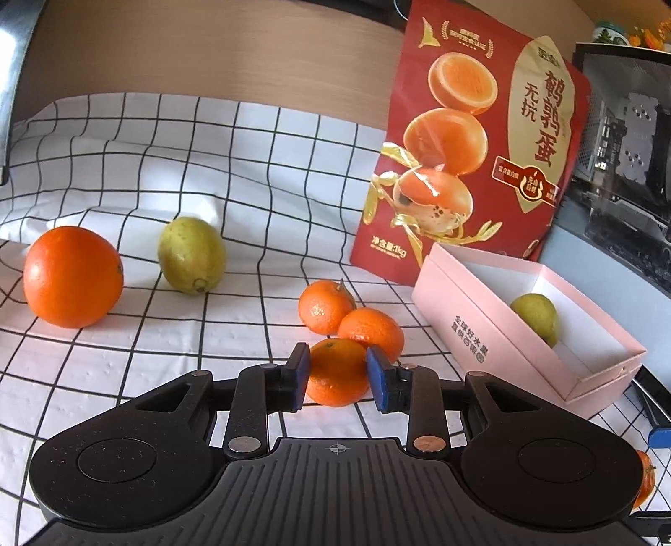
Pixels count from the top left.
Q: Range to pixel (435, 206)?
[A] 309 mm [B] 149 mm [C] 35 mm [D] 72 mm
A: A
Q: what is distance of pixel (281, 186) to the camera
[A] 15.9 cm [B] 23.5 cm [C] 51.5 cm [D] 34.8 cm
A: D
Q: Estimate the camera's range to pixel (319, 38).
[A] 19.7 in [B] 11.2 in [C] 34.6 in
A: B
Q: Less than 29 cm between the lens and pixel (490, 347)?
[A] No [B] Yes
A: B
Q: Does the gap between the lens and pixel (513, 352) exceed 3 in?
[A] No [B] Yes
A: B
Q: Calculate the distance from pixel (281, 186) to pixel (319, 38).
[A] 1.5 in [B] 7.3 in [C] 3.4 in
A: B
